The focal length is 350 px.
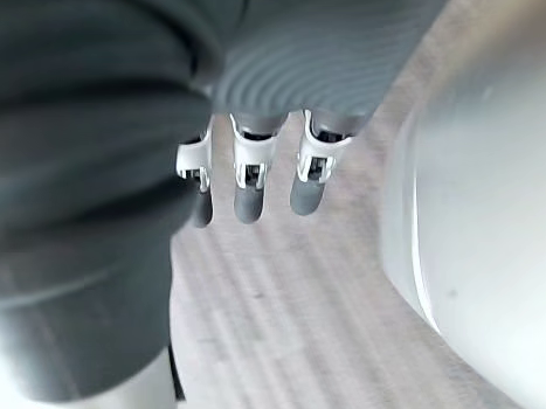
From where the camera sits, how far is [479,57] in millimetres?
168

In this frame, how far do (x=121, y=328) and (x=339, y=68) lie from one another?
7.6 cm

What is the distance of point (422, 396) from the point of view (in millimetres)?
552

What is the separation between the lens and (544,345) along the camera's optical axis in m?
0.139

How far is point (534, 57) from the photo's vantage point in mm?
143

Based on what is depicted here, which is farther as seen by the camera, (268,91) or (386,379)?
(386,379)

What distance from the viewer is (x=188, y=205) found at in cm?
7.1

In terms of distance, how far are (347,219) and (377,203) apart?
0.054m

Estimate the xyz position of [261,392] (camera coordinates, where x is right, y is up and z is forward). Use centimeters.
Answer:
(-2.1, -37.6, 66.9)

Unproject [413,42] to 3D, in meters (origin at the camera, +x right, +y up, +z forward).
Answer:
(0.033, 0.039, 0.096)

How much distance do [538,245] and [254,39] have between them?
12.7cm

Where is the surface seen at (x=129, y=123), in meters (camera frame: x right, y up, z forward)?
(-0.020, 0.012, 0.050)

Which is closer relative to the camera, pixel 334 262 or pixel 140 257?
pixel 140 257

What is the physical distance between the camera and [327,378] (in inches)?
24.36

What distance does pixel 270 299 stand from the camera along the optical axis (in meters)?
0.688

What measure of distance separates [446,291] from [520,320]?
0.037 m

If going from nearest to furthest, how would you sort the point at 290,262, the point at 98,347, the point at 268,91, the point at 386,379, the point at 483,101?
the point at 98,347 → the point at 268,91 → the point at 483,101 → the point at 386,379 → the point at 290,262

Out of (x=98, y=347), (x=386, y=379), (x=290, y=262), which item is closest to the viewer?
(x=98, y=347)

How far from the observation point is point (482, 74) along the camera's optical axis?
0.165 meters

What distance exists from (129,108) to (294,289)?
0.651m

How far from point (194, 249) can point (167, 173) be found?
74.9 cm

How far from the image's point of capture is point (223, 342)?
720 millimetres

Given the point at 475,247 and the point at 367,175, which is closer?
the point at 475,247
